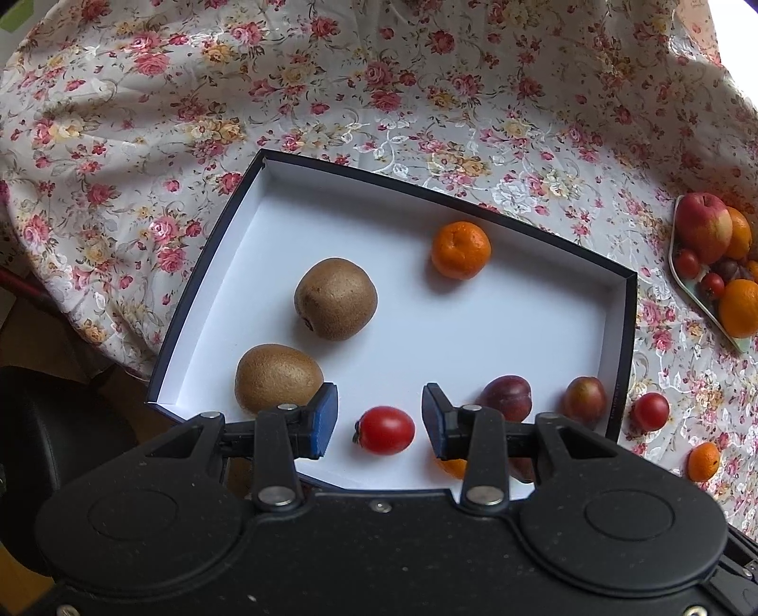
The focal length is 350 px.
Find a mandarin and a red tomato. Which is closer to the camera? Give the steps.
Mandarin: at (459, 250), depth ≈ 23.8 cm
Red tomato: at (383, 430), depth ≈ 20.2 cm
Compare the depths: 20.2 < 23.8
Answer: red tomato
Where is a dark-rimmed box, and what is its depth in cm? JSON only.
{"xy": [474, 332], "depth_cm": 25.4}
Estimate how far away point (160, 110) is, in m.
0.23
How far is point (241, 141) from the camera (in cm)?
29.6
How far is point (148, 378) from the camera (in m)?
0.31
